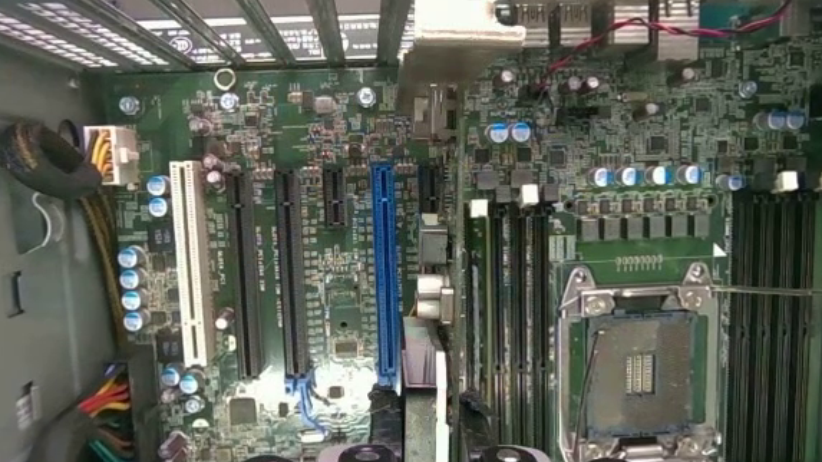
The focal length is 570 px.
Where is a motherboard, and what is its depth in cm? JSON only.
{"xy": [565, 233], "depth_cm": 25.2}
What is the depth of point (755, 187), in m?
0.24
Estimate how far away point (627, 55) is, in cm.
23.7
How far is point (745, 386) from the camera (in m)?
0.26
